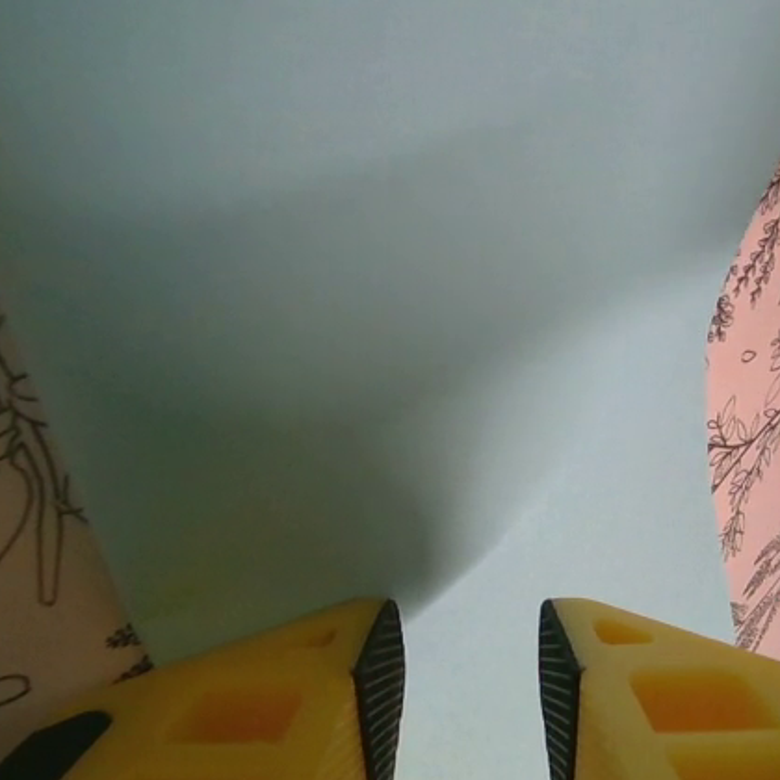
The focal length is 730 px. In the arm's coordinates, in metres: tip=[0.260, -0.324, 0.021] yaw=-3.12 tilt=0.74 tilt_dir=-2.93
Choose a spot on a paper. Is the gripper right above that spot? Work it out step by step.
Paper: pixel (359, 214)
Spot straight below the gripper: (430, 603)
Offset right in the image ≈ -0.009 m
Offset up in the image ≈ 0.054 m
Image right, in the arm's axes = (cos(yaw), sin(yaw)) = (cos(-3.12), sin(-3.12)) = (-1.000, -0.022)
Image up, in the arm's axes = (-sin(yaw), cos(yaw)) = (0.022, -1.000)
Move = offset right · image right + offset up · image up = -0.009 · (-1.000, -0.022) + 0.054 · (0.022, -1.000) = (0.010, -0.054) m
Goal = tip + move = (0.260, -0.324) + (0.010, -0.054) = (0.270, -0.378) m
Length of the move = √(0.010² + (-0.054)²) = 0.055 m
Lined up (within 0.02 m)? 0.055 ≥ 0.02, so no
